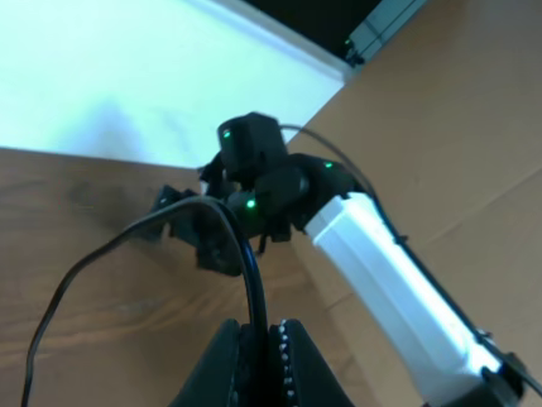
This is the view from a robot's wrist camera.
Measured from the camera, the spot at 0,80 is 0.546 m away.
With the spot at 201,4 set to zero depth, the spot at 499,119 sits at 0.181 m.
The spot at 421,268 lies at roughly 0.343 m from the camera.
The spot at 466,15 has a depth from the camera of 0.838 m.
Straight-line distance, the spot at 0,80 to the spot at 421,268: 0.579 m.
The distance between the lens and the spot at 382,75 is 0.939 m.
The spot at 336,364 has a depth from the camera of 0.900 m.
